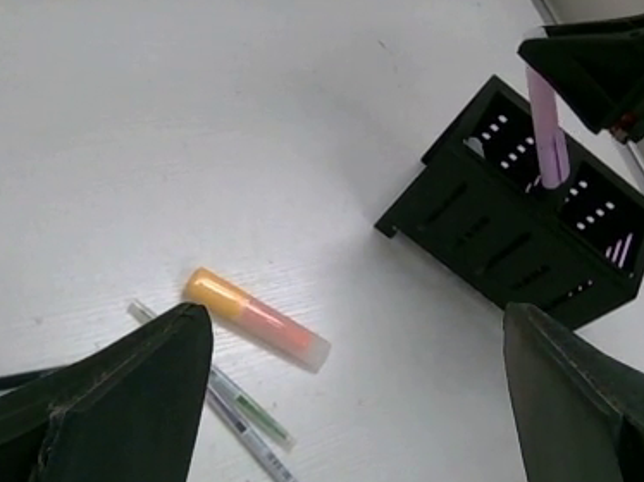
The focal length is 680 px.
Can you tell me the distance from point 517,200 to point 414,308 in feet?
0.450

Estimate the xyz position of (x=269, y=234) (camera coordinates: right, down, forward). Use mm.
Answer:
(-42, -5, 554)

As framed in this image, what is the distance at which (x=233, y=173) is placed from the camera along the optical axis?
568 millimetres

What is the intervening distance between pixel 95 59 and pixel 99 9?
0.055m

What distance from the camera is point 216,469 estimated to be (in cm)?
45.8

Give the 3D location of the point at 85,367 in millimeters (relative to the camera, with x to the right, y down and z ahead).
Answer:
(-36, 20, 107)

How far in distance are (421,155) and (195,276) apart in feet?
0.867

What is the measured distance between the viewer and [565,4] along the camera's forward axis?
88.3cm

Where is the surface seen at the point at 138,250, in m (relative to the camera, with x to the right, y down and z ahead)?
(-0.134, 0.007, 0.509)

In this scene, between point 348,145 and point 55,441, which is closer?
point 55,441

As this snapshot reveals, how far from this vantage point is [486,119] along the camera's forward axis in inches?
22.02

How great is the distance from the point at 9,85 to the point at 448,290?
1.281 feet

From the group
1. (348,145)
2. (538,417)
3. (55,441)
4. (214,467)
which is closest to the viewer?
(55,441)

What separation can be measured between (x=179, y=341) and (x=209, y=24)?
21.77 inches

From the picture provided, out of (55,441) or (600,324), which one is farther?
(600,324)

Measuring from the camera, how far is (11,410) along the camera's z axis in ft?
0.296

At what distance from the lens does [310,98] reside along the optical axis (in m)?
0.635

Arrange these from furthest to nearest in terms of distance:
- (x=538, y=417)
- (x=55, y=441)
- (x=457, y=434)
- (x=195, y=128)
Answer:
(x=195, y=128), (x=457, y=434), (x=538, y=417), (x=55, y=441)

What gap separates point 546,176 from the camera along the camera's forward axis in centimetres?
49.1

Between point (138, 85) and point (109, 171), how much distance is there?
0.292ft

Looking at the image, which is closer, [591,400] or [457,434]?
[591,400]

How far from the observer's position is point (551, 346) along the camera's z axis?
4.27 inches

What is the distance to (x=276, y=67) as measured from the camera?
2.088 ft
